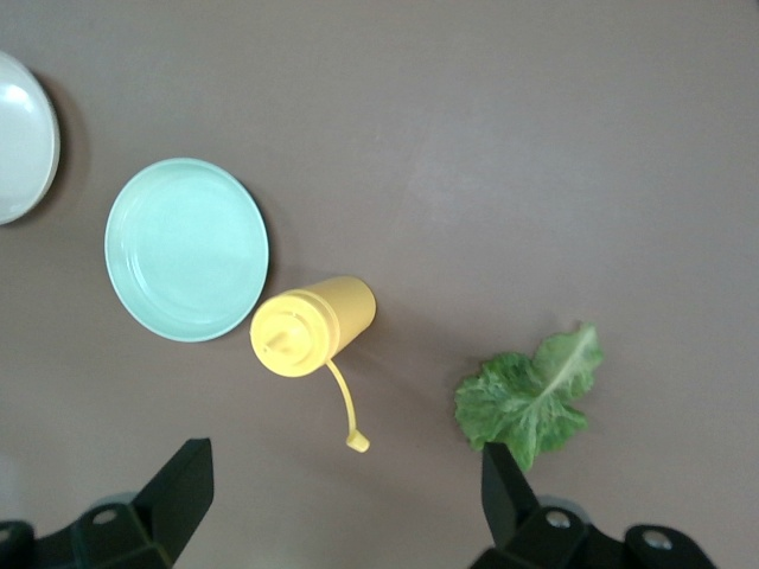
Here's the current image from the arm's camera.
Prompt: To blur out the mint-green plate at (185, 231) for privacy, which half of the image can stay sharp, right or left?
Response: right

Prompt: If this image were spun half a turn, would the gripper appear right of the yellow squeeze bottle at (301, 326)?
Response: no

